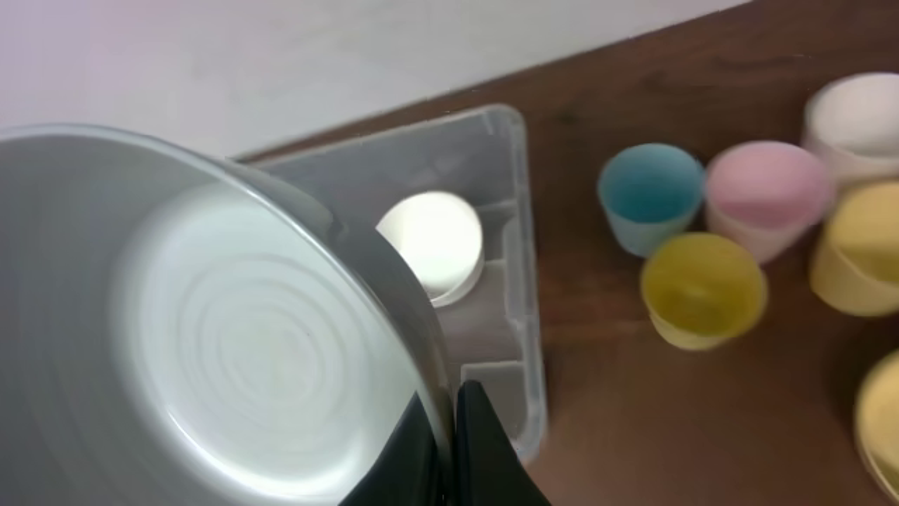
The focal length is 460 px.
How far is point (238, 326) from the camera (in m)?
0.12
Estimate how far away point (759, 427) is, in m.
0.33
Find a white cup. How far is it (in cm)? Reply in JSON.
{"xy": [857, 125], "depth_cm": 33.8}
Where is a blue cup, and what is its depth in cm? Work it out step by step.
Pixel: (649, 197)
Edge pixels: (609, 222), (694, 160)
Size in the image = √((694 - 609)² + (222 - 160)²) = 105 px
True size ≈ 7.9 cm
Distance = focal length × true size / size in the image = 460 × 7.9 / 105 = 34.6 cm
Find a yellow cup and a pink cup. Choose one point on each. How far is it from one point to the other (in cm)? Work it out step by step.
Yellow cup: at (701, 287), depth ≈ 35.7 cm
Pink cup: at (767, 197), depth ≈ 34.7 cm
Offset in the image plane ≈ 8.4 cm
Depth offset = 35.7 - 34.7 = 1.0 cm
Total distance = √(offset in the image plane² + depth offset²) = √(8.4² + 1.0²) = 8.5 cm
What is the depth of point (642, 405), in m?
0.37
